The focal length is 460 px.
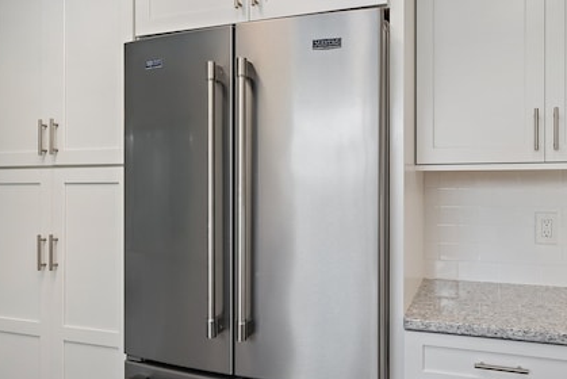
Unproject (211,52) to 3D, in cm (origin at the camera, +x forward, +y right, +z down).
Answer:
(154, -23, -44)

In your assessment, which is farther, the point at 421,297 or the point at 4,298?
the point at 4,298

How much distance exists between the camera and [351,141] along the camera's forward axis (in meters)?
1.35

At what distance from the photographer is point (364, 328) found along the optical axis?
1.33 metres

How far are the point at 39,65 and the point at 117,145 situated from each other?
536 millimetres

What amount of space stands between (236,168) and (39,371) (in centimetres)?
132

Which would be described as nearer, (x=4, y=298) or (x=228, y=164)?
(x=228, y=164)

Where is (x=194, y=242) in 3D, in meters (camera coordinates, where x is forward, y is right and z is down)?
(1.54, -0.29, 0.18)

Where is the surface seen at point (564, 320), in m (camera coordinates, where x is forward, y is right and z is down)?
(1.30, 0.85, 0.39)

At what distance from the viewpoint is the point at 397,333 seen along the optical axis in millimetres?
1393

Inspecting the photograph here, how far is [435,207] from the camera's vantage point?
1.93 meters

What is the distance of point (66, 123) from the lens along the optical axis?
78.4 inches

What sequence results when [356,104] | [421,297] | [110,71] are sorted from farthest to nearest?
[110,71] → [421,297] → [356,104]

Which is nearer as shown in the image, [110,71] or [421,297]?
[421,297]

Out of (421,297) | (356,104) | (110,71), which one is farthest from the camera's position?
(110,71)

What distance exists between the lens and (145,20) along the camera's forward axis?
6.01ft

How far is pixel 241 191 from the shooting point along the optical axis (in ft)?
4.80

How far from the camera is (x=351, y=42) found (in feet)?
4.45

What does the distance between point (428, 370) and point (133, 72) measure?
1402mm

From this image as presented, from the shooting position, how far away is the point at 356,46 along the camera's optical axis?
135 cm

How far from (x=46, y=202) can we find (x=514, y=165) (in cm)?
186

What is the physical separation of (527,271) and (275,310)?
3.51 feet

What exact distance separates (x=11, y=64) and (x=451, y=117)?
1865mm
